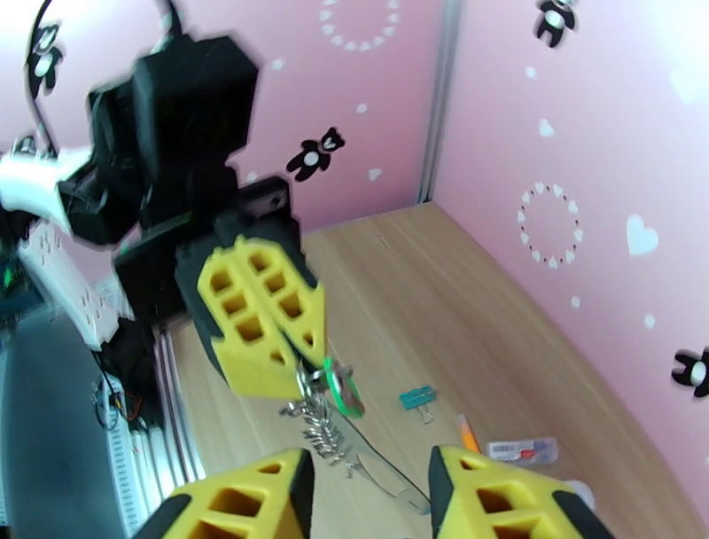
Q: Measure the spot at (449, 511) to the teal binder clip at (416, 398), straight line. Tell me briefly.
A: Estimated: 516 mm.
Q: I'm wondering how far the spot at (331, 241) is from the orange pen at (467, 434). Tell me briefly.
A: It comes to 510 mm.
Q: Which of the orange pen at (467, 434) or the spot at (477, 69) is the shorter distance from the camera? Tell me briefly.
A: The nearer one is the orange pen at (467, 434).
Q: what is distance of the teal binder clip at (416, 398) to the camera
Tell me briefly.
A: 561 mm from the camera.
